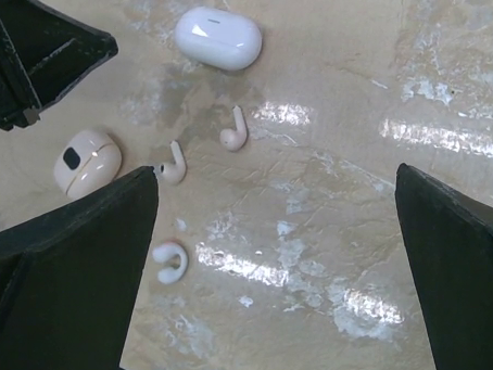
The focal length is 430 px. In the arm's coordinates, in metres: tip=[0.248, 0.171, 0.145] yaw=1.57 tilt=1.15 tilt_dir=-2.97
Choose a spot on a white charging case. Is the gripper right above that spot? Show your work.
White charging case: at (218, 38)
Where the gripper would land: (349, 198)
Gap right in the picture ≈ -0.078 m
Gap up in the picture ≈ 0.107 m
Picture right, in the arm's axes = (cos(yaw), sin(yaw)) = (cos(1.57), sin(1.57)) = (0.001, 1.000)
Picture up, in the arm's axes = (-sin(yaw), cos(yaw)) = (-1.000, 0.001)
Move = gap right · picture right + gap up · picture up = -0.078 · (0.001, 1.000) + 0.107 · (-1.000, 0.001) = (-0.107, -0.078) m
New position = tip + move = (0.248, 0.171) + (-0.107, -0.078) = (0.141, 0.093) m
Distance to move = √((-0.107)² + (-0.078)²) = 0.132 m
Lined up (within 0.02 m)? 0.132 ≥ 0.02, so no
